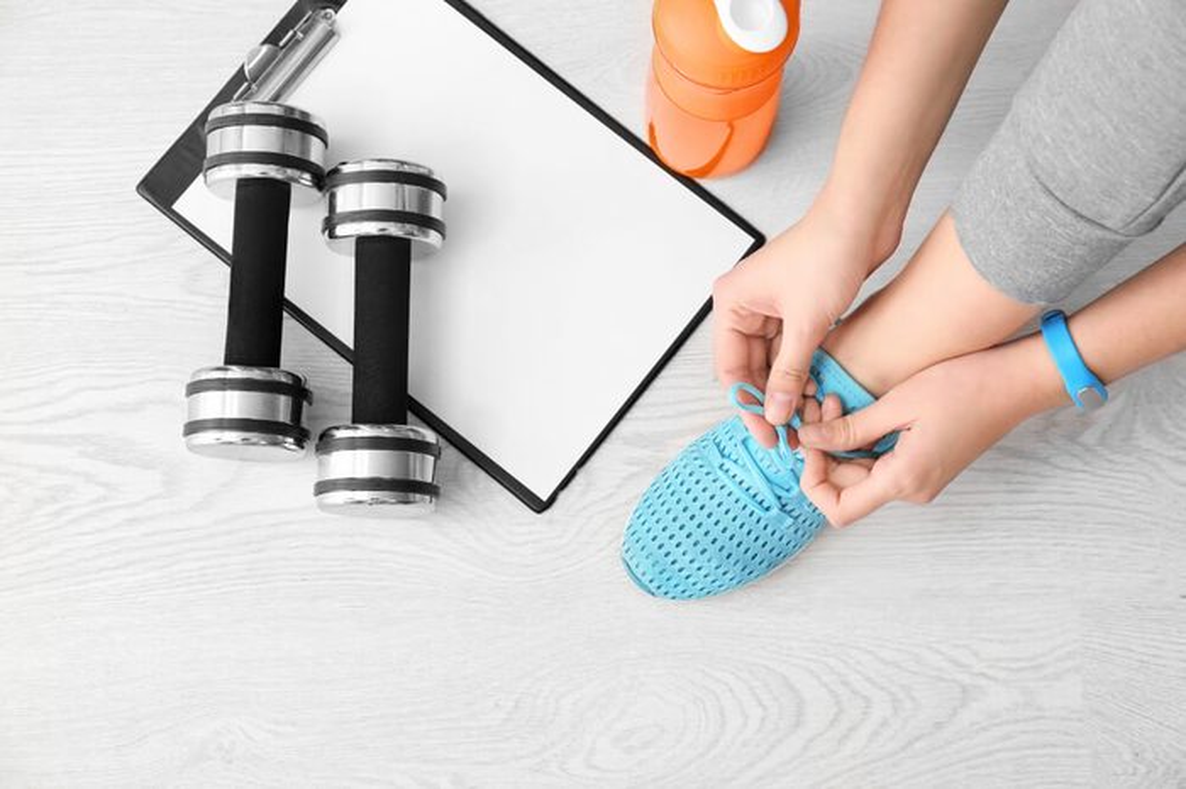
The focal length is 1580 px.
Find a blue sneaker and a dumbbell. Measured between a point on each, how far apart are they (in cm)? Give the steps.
Blue sneaker: at (731, 503), depth: about 93.9 cm
Dumbbell: at (258, 281), depth: about 92.6 cm
Gap across the image: about 30.7 cm
Depth gap = 93.9 - 92.6 = 1.3 cm
Total distance = sqrt(gap across the image^2 + depth gap^2) = sqrt(30.7^2 + 1.3^2) = 30.7 cm
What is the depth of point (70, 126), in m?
1.000
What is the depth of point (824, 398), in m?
0.895
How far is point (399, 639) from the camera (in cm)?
96.6
